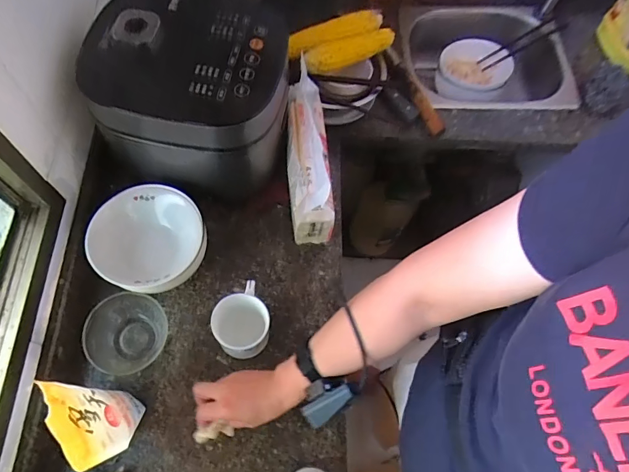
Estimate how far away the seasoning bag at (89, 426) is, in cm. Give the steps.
Endpoints: (44, 421), (140, 421)
Actual span ≈ 12.3 cm
Span in pixels = 140 - 44 = 96 px
Focal length ≈ 410 px
Depth = focal length · actual span / span in pixels = 410 · 12.3 / 96 = 52.5 cm
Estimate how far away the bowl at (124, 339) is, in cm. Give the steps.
Endpoints: (81, 334), (168, 334)
Actual span ≈ 13.3 cm
Span in pixels = 168 - 81 = 87 px
Depth = focal length · actual span / span in pixels = 410 · 13.3 / 87 = 62.7 cm
